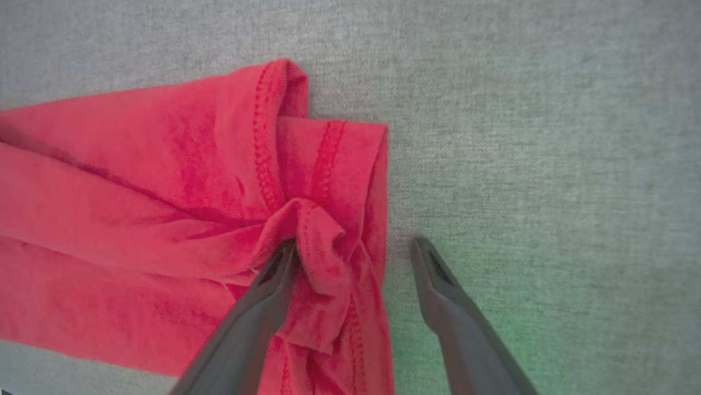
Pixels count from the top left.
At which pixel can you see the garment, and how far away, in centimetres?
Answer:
(128, 182), 11 centimetres
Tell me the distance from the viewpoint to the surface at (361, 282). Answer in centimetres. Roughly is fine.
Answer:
9
